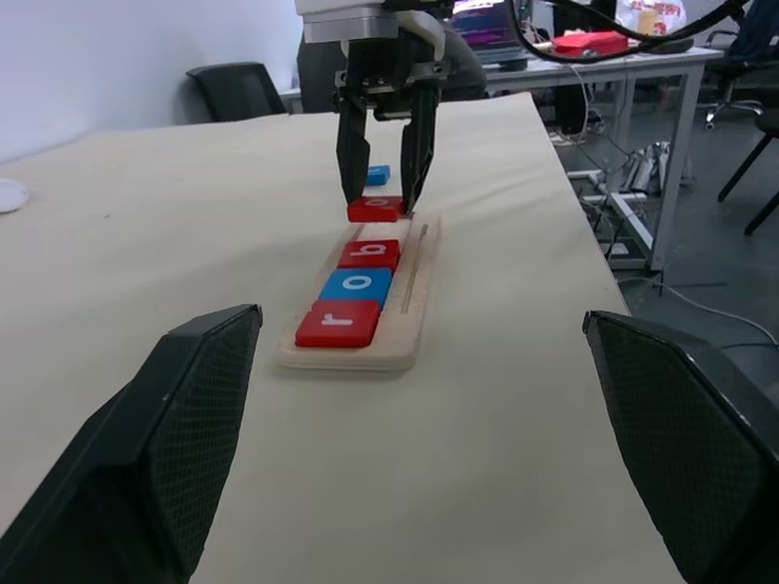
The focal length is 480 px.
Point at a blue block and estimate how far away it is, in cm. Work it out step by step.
Pixel: (369, 282)
Endpoints: (327, 280), (389, 289)
Size in pixels = sqrt((389 - 327)^2 + (289 - 280)^2) = 63 px
Actual size: about 3.3 cm
Depth = focal length * actual size / size in pixels = 480 * 3.3 / 63 = 25.1 cm
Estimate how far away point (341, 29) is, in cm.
23.0
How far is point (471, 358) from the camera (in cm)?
19.6
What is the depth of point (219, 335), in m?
0.08
